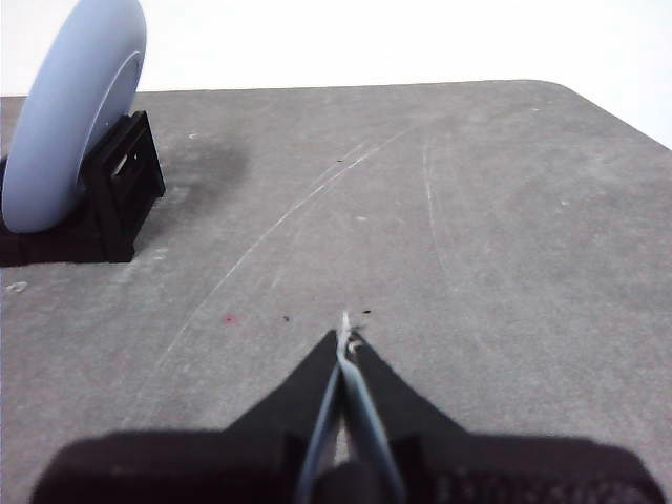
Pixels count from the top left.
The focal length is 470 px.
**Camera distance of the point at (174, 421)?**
Roughly 24.3 cm.

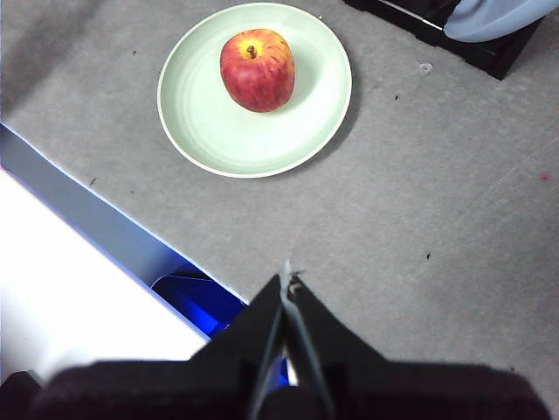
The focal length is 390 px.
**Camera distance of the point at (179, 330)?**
Roughly 37.1 cm.

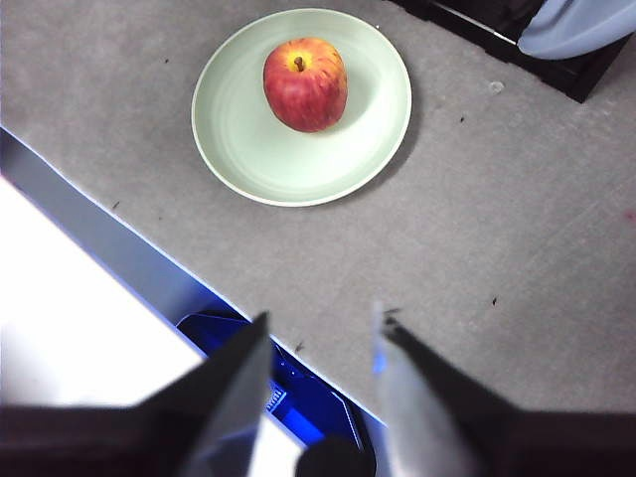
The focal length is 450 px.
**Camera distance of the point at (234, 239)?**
Roughly 40.3 cm.

